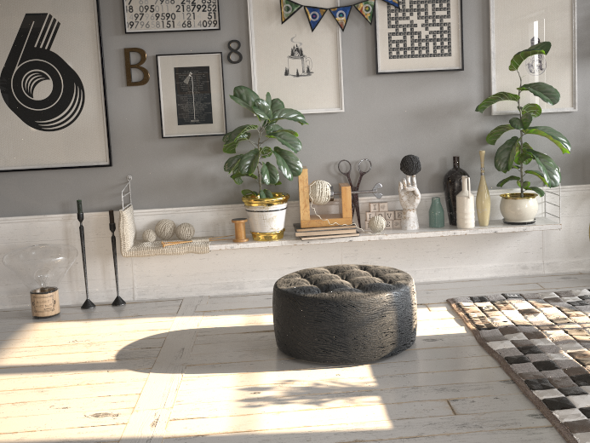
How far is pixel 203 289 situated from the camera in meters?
5.02

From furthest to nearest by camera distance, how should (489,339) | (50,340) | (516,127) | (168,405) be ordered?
(516,127) > (50,340) > (489,339) > (168,405)

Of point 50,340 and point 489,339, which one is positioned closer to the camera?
point 489,339

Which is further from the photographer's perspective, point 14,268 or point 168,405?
point 14,268

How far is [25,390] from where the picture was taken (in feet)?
11.6

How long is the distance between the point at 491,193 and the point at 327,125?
119 centimetres

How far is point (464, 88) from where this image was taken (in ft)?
16.0

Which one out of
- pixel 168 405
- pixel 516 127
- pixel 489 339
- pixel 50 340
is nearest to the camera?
pixel 168 405

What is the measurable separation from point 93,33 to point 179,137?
0.83 meters

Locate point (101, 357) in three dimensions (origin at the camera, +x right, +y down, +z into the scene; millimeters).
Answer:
(-980, 688, 3923)

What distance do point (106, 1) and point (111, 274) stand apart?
5.73 ft

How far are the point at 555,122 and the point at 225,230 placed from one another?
2311 mm

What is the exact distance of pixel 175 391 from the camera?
3393mm

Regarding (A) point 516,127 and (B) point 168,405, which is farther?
(A) point 516,127

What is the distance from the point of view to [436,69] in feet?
15.8

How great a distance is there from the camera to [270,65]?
4.80 m

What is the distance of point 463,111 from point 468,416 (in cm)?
249

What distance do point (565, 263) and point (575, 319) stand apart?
1.17m

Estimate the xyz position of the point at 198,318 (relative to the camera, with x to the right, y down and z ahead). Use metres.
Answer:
(-0.57, 0.57, 4.52)

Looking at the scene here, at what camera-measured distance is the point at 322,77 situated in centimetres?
482

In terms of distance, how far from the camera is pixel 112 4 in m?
4.73

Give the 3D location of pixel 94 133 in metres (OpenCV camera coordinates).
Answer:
(-1.27, -0.56, 4.83)

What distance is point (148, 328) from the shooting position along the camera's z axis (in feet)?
14.3
